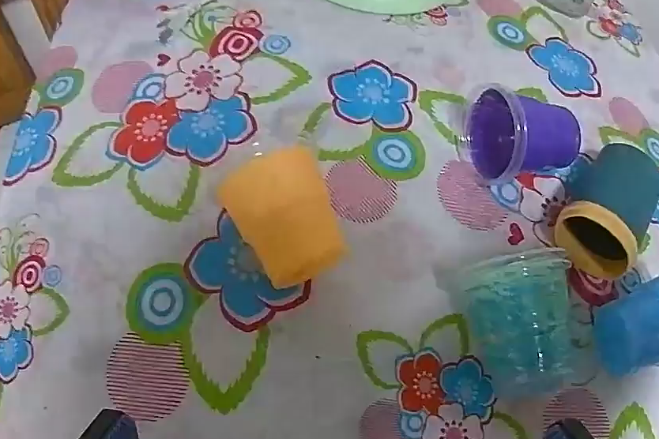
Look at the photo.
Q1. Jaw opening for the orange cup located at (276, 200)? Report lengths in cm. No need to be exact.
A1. ~6 cm

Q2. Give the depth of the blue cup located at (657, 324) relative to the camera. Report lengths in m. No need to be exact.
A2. ~0.27 m

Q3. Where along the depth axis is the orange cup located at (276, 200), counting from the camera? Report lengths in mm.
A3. ~286 mm

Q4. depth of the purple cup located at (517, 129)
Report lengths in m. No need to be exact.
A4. ~0.31 m

